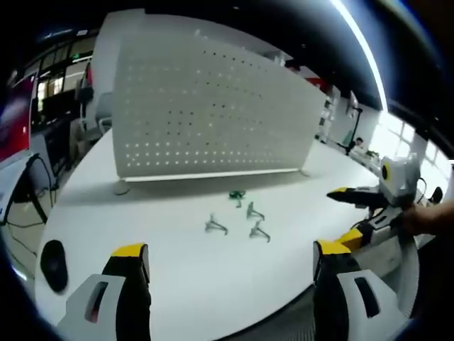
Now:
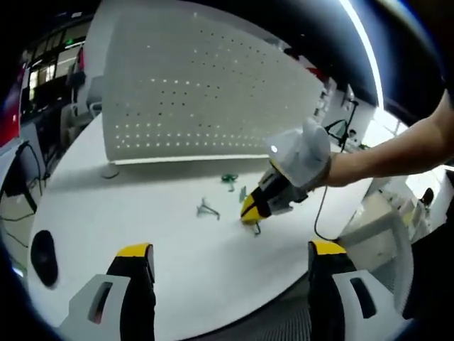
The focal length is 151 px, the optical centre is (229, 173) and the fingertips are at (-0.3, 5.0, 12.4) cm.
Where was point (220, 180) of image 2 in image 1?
[228, 197]
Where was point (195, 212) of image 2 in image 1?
[203, 228]
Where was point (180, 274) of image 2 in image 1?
[186, 285]
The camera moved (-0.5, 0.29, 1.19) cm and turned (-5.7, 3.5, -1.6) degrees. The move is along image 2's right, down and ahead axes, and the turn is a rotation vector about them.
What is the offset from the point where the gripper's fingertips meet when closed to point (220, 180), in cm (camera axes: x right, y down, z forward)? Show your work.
Match in image 1: (228, 197)
Lens distortion: small
Corrected for the turn = (228, 197) rotated by (5.7, -3.5, 1.6) degrees = (218, 182)
Parallax in x = 218 − 220 = -2 px, too small to triangulate
Depth ≈ 37.0 cm
Right of the camera ≈ -2.0 cm
Down from the camera ≈ 1.7 cm
From the fingertips = (right, down, depth) − fingertips = (-2.0, 1.7, 37.0) − (-0.3, 5.0, 12.4) = (-1.7, -3.3, 24.6) cm
Between the fingers? no
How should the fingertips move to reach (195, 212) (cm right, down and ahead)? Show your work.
Match in image 1: (203, 228)
Lens distortion: small
Corrected for the turn = (203, 228) rotated by (5.7, -3.5, 1.6) degrees = (193, 211)
Parallax in x = 193 − 195 = -2 px, too small to triangulate
Depth ≈ 27.0 cm
Right of the camera ≈ -6.3 cm
Down from the camera ≈ 7.2 cm
From the fingertips = (right, down, depth) − fingertips = (-6.3, 7.2, 27.0) − (-0.3, 5.0, 12.4) = (-6.0, 2.2, 14.6) cm
Between the fingers? no
